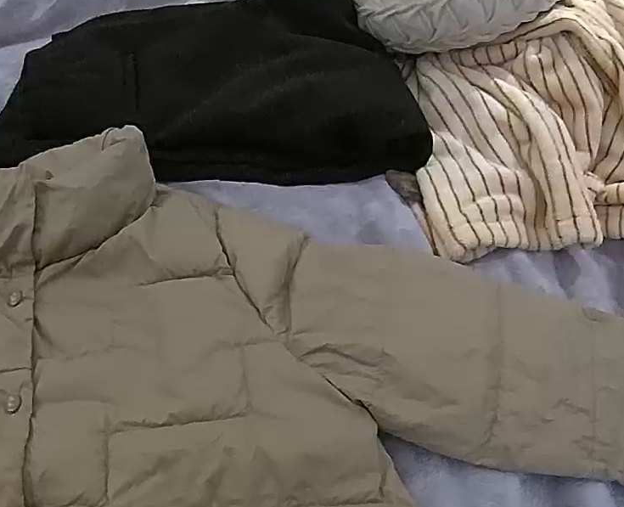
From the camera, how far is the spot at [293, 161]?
53.0 centimeters.
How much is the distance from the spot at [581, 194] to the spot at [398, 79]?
22.9 centimeters.
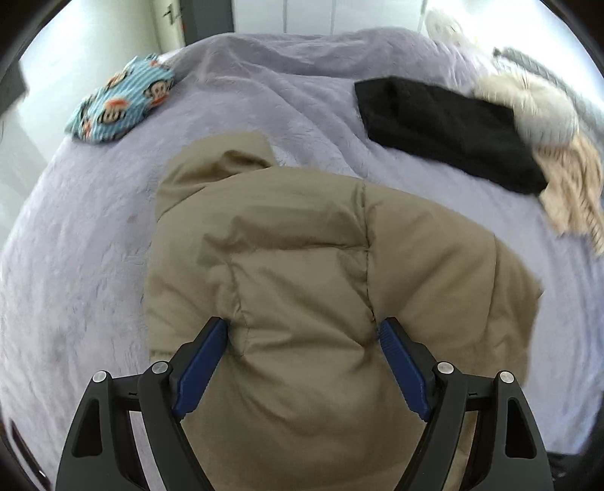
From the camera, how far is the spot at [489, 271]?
8.7 centimeters.
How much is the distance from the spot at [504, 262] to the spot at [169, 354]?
18.8 centimeters.
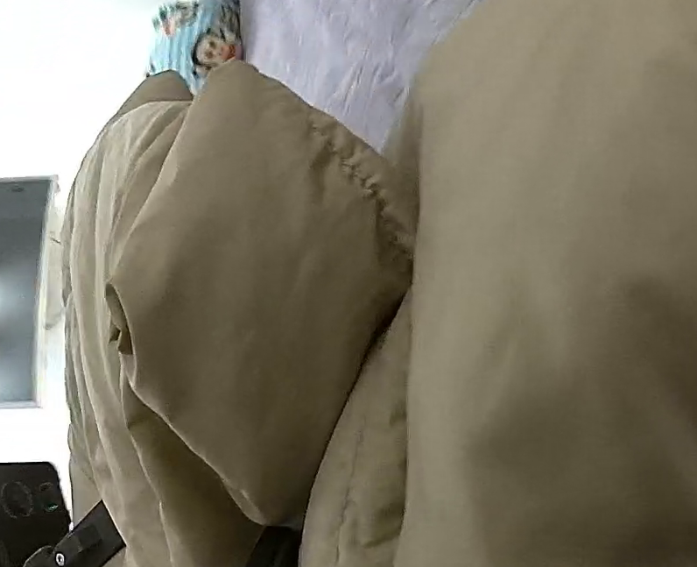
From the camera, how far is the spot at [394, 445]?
7.8 centimeters.
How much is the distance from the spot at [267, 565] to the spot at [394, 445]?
3.9 centimeters.
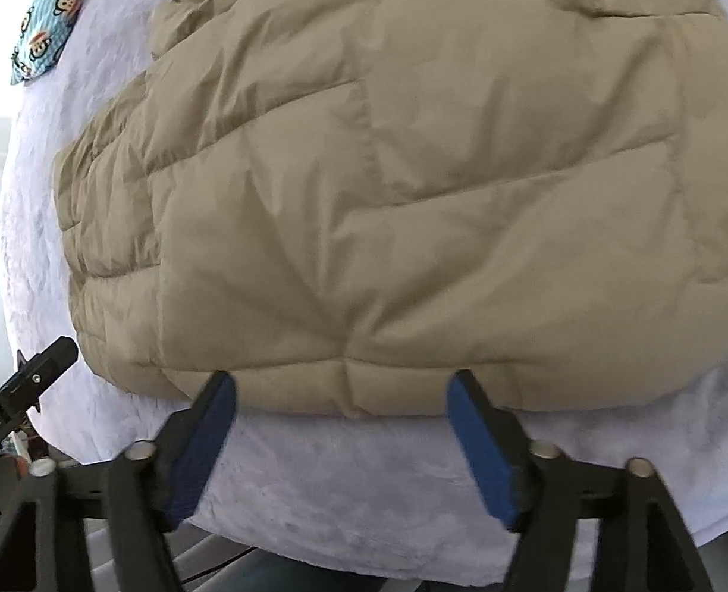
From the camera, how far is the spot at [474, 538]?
16.6 centimeters.
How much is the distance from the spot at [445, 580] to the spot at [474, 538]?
4.4 centimeters.
